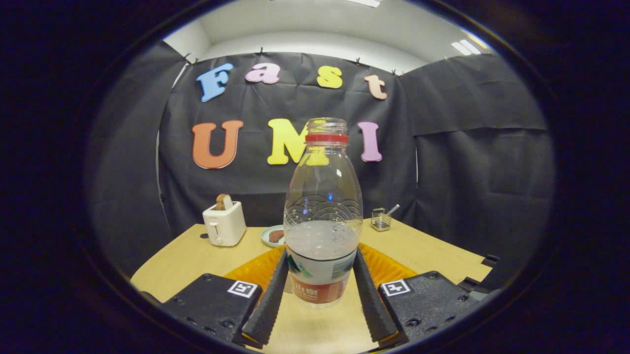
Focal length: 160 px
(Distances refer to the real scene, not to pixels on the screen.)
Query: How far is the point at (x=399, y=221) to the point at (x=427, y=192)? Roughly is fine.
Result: 33 cm.
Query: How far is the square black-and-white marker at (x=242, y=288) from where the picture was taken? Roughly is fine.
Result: 6 cm.
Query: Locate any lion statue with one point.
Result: Not visible.
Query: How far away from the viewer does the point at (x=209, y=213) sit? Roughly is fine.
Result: 48 cm.
